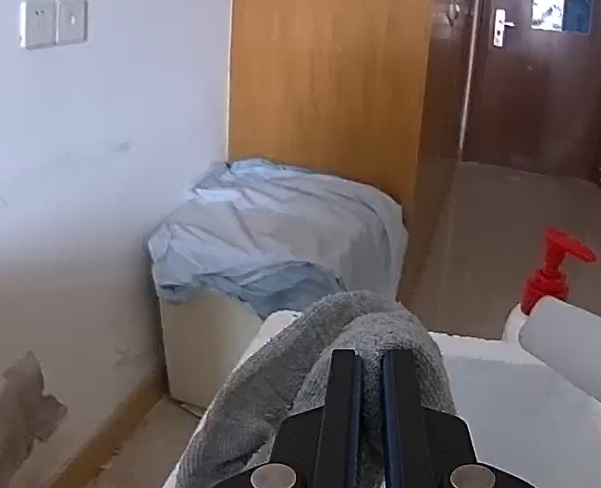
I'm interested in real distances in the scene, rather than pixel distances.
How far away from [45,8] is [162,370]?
39.93 inches

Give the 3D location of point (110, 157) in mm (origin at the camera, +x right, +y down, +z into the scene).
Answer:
(-422, -185, 1199)

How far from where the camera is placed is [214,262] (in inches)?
51.46

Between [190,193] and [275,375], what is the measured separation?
1.469 meters

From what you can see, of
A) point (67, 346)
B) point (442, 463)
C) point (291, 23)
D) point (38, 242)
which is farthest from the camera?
point (291, 23)

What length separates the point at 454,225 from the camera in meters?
2.835

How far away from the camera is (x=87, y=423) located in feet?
4.087

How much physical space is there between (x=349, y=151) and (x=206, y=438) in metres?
1.539

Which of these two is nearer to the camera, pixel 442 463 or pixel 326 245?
pixel 442 463

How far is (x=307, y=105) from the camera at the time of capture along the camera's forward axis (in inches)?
63.92

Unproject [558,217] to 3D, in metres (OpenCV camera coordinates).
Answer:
(1.456, -0.142, 2.988)

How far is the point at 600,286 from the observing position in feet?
7.360

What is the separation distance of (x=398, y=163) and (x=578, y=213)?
6.560 ft

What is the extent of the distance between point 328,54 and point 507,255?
1.438 meters

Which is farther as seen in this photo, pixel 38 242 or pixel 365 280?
pixel 365 280

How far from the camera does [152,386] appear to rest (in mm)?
1507

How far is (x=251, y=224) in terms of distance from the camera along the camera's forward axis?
1423mm

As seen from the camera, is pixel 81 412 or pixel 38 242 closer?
pixel 38 242

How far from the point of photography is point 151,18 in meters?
1.219

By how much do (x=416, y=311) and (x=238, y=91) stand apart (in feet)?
3.309

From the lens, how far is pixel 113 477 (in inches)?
49.90

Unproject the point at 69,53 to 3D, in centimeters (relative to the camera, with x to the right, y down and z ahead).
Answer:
(-45.5, -36.0, 99.8)

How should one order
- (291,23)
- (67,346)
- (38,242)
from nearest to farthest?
(38,242) → (67,346) → (291,23)
